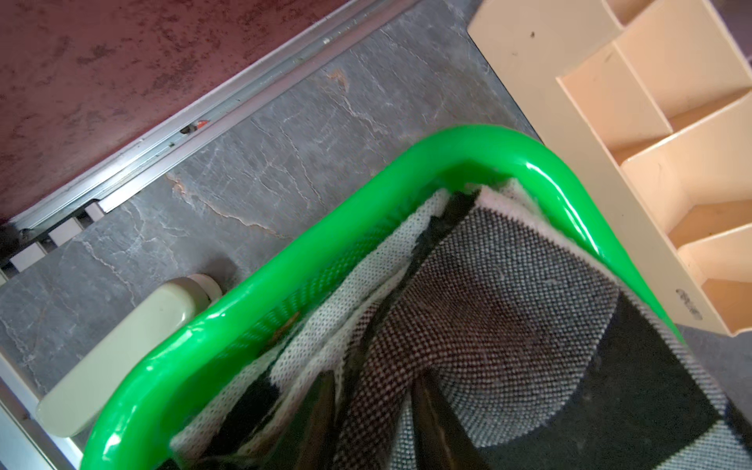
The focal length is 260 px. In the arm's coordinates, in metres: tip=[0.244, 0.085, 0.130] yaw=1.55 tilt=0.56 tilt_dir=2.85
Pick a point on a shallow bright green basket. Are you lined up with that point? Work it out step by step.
Shallow bright green basket: at (468, 155)
Going straight down, the gripper lands at: (373, 382)
Gap right in the picture ≈ 0.053 m
Gap up in the picture ≈ 0.089 m
Picture right, in the arm's axes = (cos(yaw), sin(yaw)) = (cos(1.55), sin(1.55)) = (0.021, 1.000)
Picture up, in the arm's axes = (-sin(yaw), cos(yaw)) = (-1.000, 0.021)
Move = gap right × picture right + gap up × picture up = 0.053 × (0.021, 1.000) + 0.089 × (-1.000, 0.021) = (-0.088, 0.055) m
Target = tip + move = (0.244, 0.085) + (-0.088, 0.055) = (0.156, 0.140) m
Length of the move = √((-0.088)² + 0.055²) = 0.104 m
Lined up (within 0.02 m)? 0.104 ≥ 0.02, so no
